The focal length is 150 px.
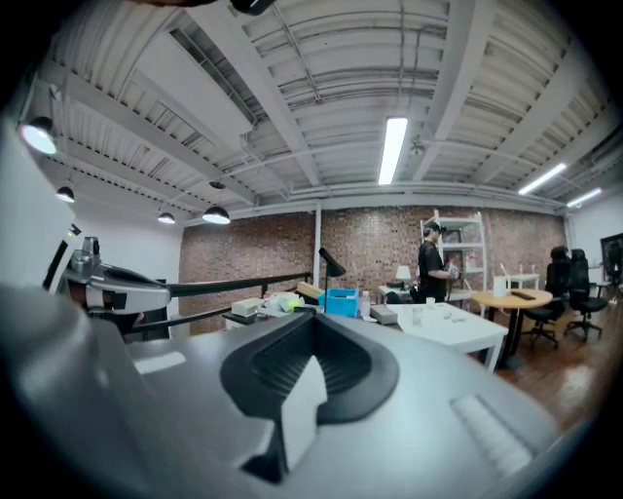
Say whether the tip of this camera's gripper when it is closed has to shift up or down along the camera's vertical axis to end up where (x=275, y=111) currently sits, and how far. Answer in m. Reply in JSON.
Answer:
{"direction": "up", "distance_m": 1.472}

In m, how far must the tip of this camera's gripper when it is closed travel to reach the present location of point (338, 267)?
0.845

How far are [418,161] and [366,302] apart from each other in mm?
2322

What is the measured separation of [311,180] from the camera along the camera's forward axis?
2.664 metres

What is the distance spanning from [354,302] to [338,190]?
2.335 metres

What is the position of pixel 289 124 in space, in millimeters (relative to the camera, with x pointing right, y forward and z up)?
(-282, 1469, 1422)

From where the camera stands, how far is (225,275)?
12.318 ft

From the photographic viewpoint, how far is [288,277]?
2121 millimetres

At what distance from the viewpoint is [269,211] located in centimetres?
364.0

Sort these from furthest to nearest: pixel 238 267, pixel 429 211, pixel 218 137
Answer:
pixel 238 267
pixel 429 211
pixel 218 137

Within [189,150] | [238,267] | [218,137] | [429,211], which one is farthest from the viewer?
[238,267]

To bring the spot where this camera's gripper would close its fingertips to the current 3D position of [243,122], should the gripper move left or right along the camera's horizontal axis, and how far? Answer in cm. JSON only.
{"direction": "left", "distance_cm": 79.5}

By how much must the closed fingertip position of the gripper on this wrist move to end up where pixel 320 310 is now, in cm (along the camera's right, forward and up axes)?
(5.6, 78.6, -38.2)

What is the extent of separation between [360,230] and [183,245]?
644.6 cm

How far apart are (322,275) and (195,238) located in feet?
15.985

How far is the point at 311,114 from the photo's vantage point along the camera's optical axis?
5.075 ft

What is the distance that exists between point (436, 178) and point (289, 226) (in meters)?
3.488

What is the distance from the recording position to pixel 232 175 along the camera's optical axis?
2.871 m

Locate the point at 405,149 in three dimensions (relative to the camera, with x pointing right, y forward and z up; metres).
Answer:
(1.492, 1.905, 1.506)

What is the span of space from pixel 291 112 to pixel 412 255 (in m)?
3.066

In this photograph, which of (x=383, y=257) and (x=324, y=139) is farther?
(x=383, y=257)

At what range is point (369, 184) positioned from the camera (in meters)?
2.483

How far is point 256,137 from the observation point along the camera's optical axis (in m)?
1.853

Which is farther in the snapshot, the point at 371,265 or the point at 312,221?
the point at 312,221

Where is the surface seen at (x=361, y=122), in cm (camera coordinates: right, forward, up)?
(65.5, 160.0, 162.8)

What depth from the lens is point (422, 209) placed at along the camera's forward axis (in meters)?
2.570
